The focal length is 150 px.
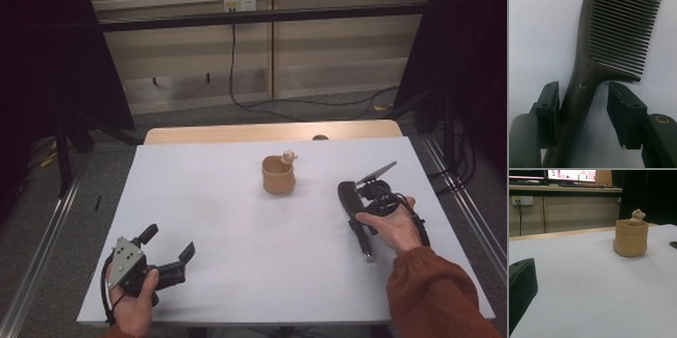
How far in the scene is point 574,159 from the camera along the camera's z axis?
0.11m

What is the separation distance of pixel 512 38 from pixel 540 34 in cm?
2.4

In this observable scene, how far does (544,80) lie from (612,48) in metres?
0.06

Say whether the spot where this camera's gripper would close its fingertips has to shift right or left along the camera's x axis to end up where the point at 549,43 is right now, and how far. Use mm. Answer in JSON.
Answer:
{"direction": "left", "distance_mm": 25}

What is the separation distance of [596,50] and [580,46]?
0.45 inches

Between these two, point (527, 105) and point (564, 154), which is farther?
point (527, 105)

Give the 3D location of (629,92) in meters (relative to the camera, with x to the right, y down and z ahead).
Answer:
(0.019, 0.004, 0.086)

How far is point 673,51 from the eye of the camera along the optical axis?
0.379 ft

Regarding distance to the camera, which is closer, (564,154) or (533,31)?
(564,154)

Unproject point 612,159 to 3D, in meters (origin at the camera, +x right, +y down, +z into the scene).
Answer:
(0.014, 0.055, 0.114)

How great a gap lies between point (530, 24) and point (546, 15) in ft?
0.05

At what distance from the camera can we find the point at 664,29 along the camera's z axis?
0.12 meters

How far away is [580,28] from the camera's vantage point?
4.27 inches

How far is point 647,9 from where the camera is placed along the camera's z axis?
0.372 ft

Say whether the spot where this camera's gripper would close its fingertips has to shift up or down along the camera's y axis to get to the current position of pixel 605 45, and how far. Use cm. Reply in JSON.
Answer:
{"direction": "up", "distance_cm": 3.5}

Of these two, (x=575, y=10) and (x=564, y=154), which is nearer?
(x=564, y=154)

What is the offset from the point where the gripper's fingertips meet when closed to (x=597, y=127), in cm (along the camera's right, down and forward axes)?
(1.1, 2.4, 0.1)

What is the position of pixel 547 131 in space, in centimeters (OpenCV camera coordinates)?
(-2.2, 2.3, 7.0)

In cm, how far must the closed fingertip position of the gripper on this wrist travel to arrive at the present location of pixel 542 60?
4.0

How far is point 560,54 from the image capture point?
0.11 metres

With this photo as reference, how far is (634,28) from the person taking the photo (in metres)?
0.11

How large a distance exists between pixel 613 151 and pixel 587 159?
0.064 ft

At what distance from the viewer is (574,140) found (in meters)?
0.09

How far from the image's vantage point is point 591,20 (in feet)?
0.35

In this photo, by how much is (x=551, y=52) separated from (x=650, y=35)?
2.86 inches
